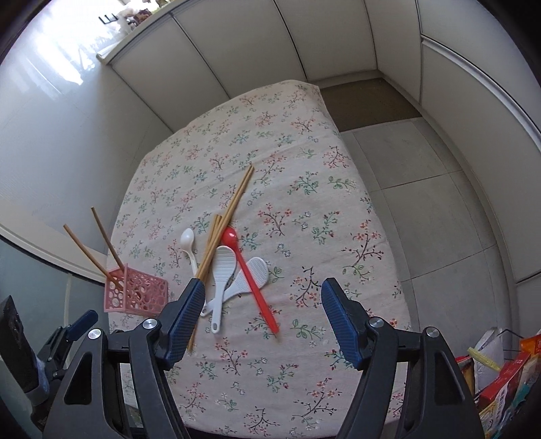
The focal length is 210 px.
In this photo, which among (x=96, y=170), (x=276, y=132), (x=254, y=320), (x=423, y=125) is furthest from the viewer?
(x=423, y=125)

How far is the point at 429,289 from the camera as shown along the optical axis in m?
0.42

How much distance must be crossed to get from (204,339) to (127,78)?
3.805ft

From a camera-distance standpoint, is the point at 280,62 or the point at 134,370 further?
the point at 280,62

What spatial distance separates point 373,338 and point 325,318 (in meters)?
0.18

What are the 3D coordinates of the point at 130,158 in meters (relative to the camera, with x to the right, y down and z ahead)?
(-0.579, -0.304, 0.728)

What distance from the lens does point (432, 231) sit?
468mm

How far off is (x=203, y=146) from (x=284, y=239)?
0.34m

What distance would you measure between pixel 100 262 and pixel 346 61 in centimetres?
127.2

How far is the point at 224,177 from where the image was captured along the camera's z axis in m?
0.41

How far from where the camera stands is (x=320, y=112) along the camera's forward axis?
38.7 cm

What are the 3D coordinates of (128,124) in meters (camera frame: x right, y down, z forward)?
(-0.627, -0.480, 0.723)

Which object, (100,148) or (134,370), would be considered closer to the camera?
(134,370)

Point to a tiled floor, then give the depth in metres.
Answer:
(422, 188), 0.524 metres

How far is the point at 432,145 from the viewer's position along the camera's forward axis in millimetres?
554

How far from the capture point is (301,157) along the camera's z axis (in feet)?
1.15

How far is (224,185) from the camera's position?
0.40m

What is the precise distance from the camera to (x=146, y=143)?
0.83 metres
